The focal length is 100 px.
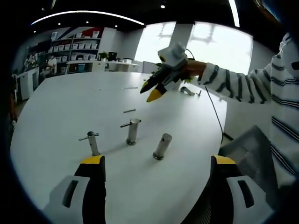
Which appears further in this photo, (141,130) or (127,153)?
(141,130)

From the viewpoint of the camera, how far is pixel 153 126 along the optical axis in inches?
12.32

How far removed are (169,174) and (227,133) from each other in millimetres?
2494

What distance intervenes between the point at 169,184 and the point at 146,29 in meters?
4.737

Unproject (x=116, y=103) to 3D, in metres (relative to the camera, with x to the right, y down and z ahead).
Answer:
(-0.158, -0.043, 0.377)

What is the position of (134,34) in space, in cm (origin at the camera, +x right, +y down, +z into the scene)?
(-105.0, -383.3, 352.2)

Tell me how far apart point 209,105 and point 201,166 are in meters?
0.722

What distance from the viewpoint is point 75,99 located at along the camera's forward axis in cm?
30.9

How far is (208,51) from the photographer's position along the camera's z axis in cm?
188.0

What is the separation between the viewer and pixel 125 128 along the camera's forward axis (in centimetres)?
26.7

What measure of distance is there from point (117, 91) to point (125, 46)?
506.1 cm

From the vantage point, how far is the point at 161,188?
0.147 meters

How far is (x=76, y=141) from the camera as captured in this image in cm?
17.1

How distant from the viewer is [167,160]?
0.212 metres

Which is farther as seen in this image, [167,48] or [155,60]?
[155,60]

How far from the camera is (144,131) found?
0.283 metres

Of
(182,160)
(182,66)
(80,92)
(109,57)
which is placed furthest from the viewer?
(109,57)

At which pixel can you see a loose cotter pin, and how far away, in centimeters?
(129,110), 35.3 centimeters
